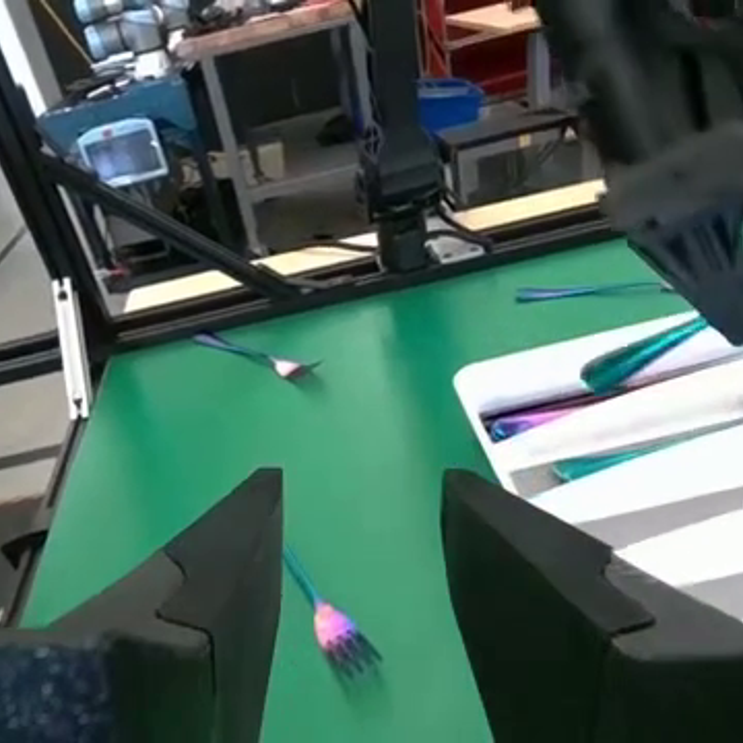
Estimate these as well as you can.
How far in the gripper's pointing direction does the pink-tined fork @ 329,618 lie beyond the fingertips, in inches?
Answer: 8.8
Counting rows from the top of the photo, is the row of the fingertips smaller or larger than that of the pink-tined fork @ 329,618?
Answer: smaller
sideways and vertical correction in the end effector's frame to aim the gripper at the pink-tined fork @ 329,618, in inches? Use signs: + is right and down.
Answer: 0.2, 8.6
